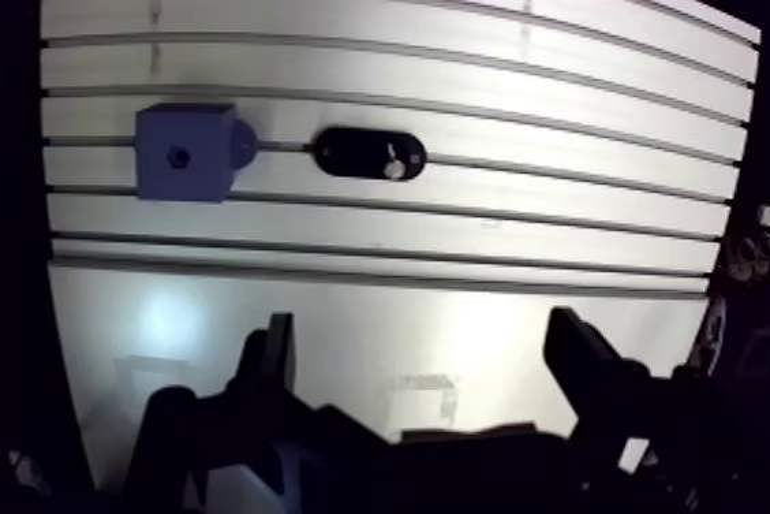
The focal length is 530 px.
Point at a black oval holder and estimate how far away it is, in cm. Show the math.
Position in the image: (366, 152)
Opposite edges: (310, 149), (426, 157)
Size in the image = sqrt((426 - 310)^2 + (157 - 149)^2) = 116 px
Actual size: about 10.7 cm
Depth = focal length * actual size / size in the image = 530 * 10.7 / 116 = 48.9 cm
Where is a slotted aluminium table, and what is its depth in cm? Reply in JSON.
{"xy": [507, 219], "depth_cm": 51.6}
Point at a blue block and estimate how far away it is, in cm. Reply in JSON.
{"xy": [183, 149], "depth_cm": 41.4}
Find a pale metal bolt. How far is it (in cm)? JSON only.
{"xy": [393, 166], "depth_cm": 43.4}
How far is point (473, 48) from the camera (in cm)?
44.6
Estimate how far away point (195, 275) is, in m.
0.52
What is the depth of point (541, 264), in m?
0.54
